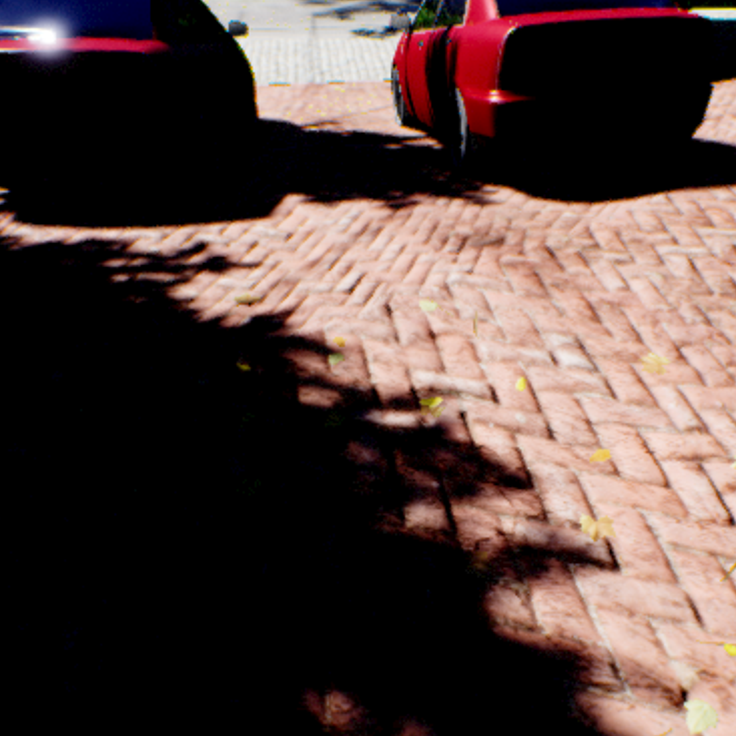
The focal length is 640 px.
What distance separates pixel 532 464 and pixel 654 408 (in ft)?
2.38

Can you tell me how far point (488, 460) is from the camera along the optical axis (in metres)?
2.71

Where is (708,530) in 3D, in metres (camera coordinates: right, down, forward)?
(1.34, 0.64, 2.33)

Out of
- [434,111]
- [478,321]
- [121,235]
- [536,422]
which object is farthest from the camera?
[434,111]

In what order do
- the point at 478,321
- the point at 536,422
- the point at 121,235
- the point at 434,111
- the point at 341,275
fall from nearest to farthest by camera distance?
the point at 536,422, the point at 478,321, the point at 341,275, the point at 121,235, the point at 434,111

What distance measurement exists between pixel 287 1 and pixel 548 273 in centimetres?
1856

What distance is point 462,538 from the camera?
7.82 feet

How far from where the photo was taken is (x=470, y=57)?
531 cm

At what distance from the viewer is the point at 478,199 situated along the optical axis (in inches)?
207

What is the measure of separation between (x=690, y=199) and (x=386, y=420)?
10.6ft

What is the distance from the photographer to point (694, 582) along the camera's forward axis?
2149mm

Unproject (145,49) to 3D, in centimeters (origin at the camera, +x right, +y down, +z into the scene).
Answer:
(-164, -234, 541)

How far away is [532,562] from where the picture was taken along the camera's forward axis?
2.27 metres

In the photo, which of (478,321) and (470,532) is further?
(478,321)

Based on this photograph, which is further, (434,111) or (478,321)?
(434,111)

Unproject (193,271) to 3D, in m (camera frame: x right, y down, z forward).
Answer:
(-1.14, -0.60, 4.56)

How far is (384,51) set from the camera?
1494cm

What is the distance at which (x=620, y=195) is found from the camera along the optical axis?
5.06 m

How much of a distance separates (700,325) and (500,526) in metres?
1.86

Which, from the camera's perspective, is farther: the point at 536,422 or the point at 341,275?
the point at 341,275

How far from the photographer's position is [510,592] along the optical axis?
85.6 inches

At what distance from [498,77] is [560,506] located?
3.61 meters

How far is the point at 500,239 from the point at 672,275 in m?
1.15
